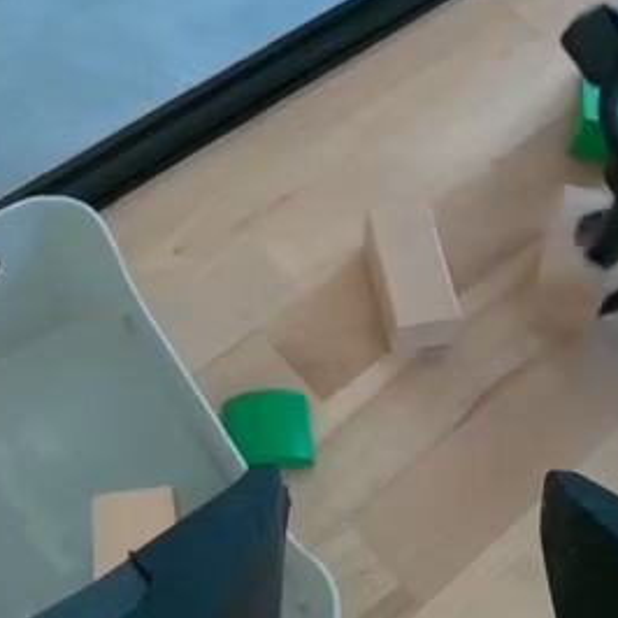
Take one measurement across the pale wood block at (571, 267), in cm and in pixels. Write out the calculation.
Physical span ≈ 7.1 cm
Opposite edges: (565, 330), (579, 189)
Span in pixels = √((579 - 565)² + (330 - 189)²) = 142 px
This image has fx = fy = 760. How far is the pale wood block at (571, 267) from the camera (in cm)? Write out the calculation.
Distance from the camera = focal length · physical span / span in pixels = 760 · 7.1 / 142 = 38.0 cm
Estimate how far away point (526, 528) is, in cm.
32.3
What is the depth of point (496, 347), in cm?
35.7
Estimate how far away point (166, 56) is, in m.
1.377
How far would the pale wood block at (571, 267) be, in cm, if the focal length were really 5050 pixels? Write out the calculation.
Distance from the camera = focal length · physical span / span in pixels = 5050 · 7.1 / 142 = 252.5 cm
